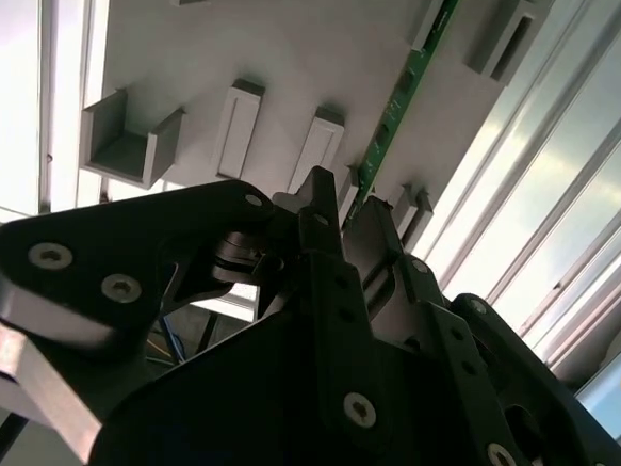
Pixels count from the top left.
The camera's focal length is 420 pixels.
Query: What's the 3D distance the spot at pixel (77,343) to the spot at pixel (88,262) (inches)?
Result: about 0.6 inches
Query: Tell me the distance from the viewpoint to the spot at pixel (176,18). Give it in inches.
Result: about 8.4 inches
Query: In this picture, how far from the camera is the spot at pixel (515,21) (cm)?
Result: about 18.4 centimeters
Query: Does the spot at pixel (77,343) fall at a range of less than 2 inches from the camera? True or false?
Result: false
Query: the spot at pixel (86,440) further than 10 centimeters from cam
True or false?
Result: false
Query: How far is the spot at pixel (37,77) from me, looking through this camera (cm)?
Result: about 24.1 centimeters
